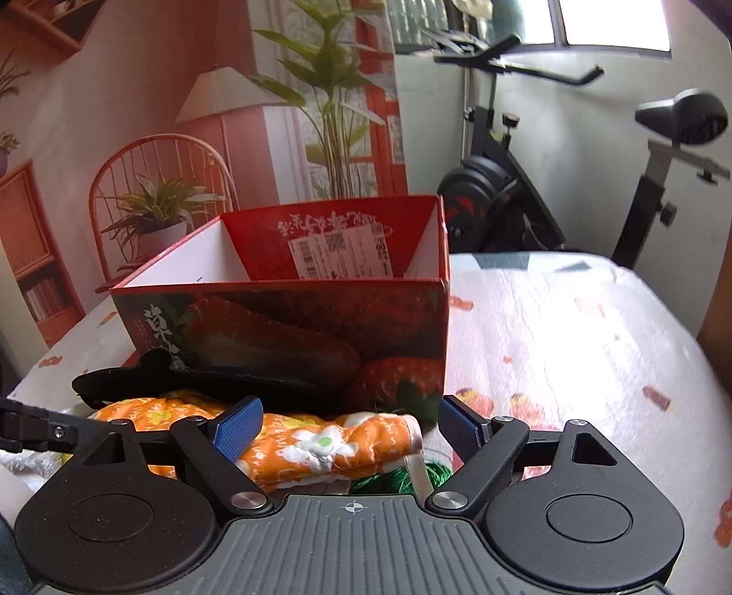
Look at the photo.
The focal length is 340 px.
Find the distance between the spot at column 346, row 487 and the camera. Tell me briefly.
About 15.4 centimetres from the camera.
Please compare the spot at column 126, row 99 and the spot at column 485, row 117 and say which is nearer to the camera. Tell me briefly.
The closer one is the spot at column 126, row 99.
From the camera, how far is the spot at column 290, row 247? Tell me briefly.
Estimated at 45.9 centimetres.
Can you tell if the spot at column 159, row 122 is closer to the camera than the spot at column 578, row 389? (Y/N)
N
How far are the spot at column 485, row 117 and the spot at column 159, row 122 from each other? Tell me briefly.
Looks like 93.3 centimetres.
